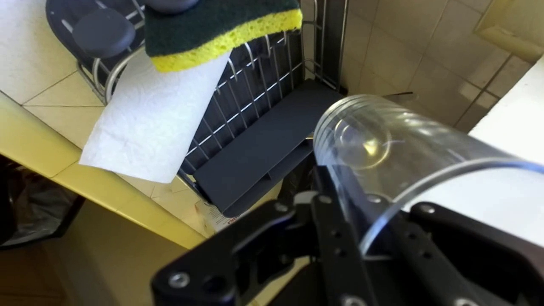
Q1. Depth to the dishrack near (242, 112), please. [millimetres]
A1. Around 554 millimetres.

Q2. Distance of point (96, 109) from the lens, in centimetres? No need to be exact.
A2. Roughly 40 centimetres from the viewpoint.

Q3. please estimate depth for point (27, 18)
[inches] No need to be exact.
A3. Looks like 11 inches.

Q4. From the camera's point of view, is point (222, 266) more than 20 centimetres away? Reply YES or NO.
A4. NO.

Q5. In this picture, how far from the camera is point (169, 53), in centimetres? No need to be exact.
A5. Roughly 22 centimetres.

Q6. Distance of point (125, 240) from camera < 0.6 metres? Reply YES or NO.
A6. NO.

